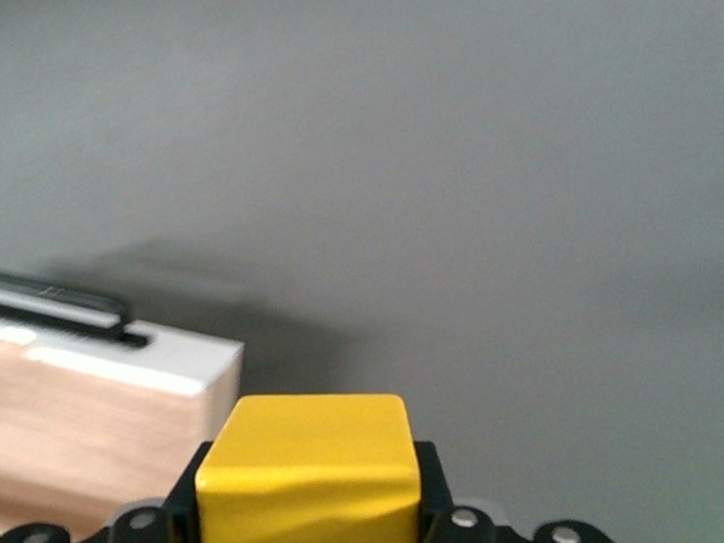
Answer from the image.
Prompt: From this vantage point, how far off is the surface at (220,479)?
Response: 12.1 cm

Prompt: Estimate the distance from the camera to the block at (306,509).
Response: 12.3 cm

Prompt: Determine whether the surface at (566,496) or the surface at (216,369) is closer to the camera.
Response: The surface at (216,369)

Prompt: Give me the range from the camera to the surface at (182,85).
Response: 50.2 cm

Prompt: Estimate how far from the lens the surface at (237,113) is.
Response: 50.5 cm

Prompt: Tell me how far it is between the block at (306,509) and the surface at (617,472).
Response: 55.1 cm

